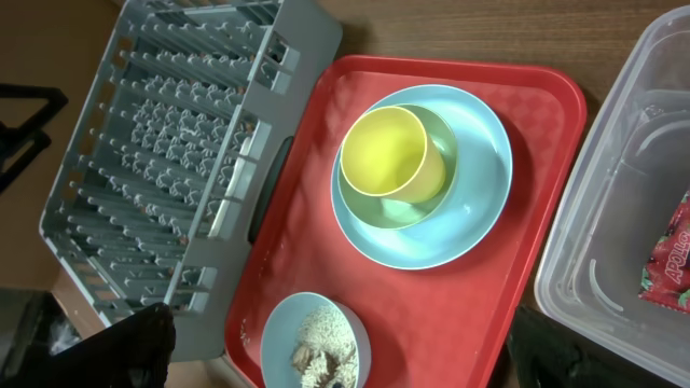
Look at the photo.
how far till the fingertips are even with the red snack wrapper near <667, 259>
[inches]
Close to 4.7 in.
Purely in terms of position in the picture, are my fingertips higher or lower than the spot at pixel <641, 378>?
In the picture, the fingertips appear higher than the spot at pixel <641, 378>.
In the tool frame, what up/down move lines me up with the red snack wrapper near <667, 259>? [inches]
The gripper should go 2.5 in down.
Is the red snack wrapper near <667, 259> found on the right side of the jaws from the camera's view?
Yep.
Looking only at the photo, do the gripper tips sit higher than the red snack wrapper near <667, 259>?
Nope.
